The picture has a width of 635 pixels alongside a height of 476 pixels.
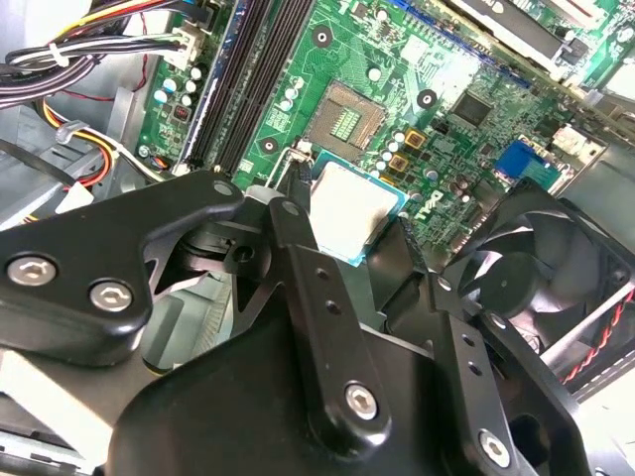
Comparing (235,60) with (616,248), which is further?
(235,60)

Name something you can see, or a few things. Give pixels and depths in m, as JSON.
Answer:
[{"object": "cpu", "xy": [352, 208], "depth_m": 0.149}, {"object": "open socket", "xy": [349, 118], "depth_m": 0.251}, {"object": "green motherboard", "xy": [466, 69], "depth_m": 0.238}, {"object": "black fan", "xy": [526, 279], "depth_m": 0.191}]

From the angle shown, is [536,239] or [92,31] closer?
[92,31]

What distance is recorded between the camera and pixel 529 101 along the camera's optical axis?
0.247 meters

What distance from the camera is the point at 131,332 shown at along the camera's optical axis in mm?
61

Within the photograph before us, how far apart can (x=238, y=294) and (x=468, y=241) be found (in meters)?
0.178

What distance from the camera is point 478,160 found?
26.9 cm

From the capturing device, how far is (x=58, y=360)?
6.0cm

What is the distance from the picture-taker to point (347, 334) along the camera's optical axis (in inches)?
2.94

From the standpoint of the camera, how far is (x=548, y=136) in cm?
25.1

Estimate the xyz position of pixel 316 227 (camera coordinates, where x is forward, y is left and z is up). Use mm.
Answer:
(153, 0, 3)

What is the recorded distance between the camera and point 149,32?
0.232 meters

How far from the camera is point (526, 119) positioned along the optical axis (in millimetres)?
253

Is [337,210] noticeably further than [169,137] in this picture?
No

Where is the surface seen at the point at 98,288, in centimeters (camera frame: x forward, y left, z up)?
(6.3, 3.5, -0.9)

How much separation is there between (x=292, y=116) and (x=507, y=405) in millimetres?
206

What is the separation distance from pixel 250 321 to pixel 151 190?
0.039 meters

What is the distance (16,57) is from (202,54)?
0.094 meters
